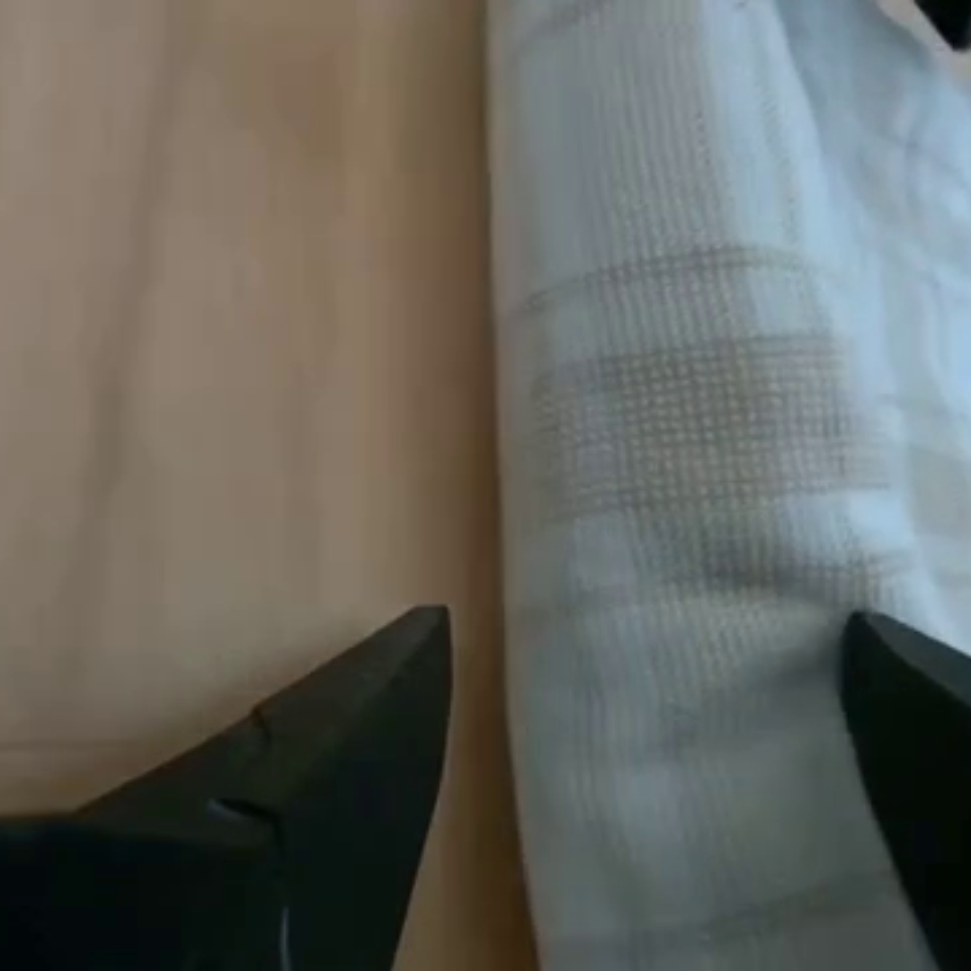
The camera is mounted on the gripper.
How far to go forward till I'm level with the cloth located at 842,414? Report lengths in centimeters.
1.7
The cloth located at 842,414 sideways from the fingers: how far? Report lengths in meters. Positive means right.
+0.026
